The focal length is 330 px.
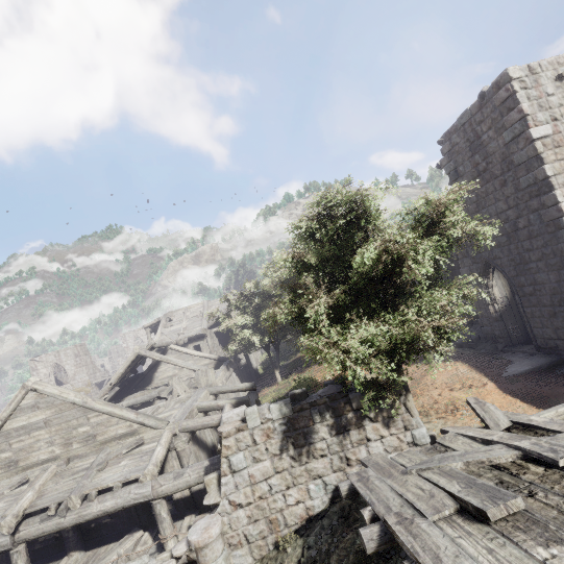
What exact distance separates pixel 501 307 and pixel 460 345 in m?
2.85

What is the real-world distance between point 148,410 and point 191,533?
12.4 metres

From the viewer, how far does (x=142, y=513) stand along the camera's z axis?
11.8 meters

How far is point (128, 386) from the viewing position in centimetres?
2491

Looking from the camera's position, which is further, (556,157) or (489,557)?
(556,157)

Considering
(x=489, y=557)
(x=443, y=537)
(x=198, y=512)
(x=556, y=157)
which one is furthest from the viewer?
(x=198, y=512)

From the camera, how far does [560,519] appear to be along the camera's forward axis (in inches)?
140

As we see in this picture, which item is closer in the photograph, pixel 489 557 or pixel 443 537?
pixel 489 557

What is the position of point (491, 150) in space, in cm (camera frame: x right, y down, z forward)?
(765, -478, 1225)

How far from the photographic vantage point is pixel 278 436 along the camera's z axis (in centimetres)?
820

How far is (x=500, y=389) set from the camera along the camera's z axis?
438 inches

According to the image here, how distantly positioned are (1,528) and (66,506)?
5.72ft

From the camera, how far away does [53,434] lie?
1223cm

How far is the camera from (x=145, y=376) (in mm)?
26044

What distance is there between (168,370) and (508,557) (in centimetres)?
2576

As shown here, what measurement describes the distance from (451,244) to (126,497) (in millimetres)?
11916

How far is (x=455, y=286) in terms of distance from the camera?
9080 mm

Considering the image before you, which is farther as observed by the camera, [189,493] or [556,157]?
[189,493]

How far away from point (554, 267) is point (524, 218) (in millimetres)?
1920

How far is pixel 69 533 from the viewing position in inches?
445

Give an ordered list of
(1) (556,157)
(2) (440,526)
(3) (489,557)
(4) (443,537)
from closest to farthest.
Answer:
(3) (489,557) → (4) (443,537) → (2) (440,526) → (1) (556,157)

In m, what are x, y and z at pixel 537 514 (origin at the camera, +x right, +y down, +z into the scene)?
(2.89, 2.64, 3.75)

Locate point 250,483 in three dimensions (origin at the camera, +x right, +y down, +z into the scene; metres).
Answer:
(-0.76, 4.90, 8.04)
